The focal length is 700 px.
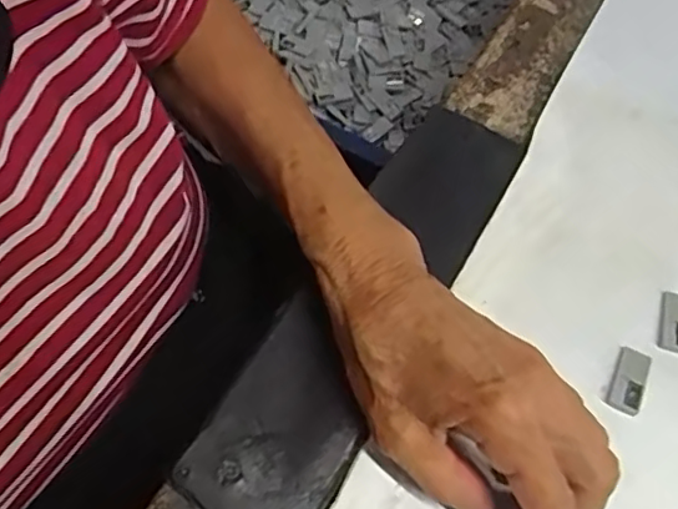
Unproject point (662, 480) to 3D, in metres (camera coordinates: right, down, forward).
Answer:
(0.134, 0.094, 0.290)

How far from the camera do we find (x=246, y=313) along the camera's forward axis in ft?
1.343

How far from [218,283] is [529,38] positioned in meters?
0.229

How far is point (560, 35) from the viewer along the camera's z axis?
398mm

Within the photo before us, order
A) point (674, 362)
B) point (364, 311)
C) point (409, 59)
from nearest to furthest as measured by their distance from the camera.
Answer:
point (364, 311) < point (674, 362) < point (409, 59)

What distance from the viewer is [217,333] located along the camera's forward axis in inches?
15.92

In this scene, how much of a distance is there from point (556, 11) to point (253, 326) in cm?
25.8

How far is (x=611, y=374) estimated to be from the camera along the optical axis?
0.307 m

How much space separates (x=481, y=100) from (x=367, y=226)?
13.7 centimetres

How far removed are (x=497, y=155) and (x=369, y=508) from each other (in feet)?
0.567

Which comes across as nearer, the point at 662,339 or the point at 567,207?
the point at 662,339

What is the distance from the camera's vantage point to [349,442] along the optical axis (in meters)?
0.279

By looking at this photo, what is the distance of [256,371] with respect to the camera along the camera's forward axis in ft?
0.963

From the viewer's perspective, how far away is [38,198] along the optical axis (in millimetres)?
235

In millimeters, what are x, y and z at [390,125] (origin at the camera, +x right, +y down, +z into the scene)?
(41, -101, 545)

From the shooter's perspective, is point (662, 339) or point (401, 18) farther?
point (401, 18)

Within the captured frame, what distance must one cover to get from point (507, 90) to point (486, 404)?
210 millimetres

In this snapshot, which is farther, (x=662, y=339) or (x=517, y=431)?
(x=662, y=339)

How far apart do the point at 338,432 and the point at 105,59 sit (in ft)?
0.552

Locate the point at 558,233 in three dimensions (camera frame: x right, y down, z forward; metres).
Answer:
(0.112, -0.010, 0.353)

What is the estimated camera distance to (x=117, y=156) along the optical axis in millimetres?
269

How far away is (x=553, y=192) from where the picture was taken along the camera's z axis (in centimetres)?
35.5

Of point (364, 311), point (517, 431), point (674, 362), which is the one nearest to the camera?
point (517, 431)
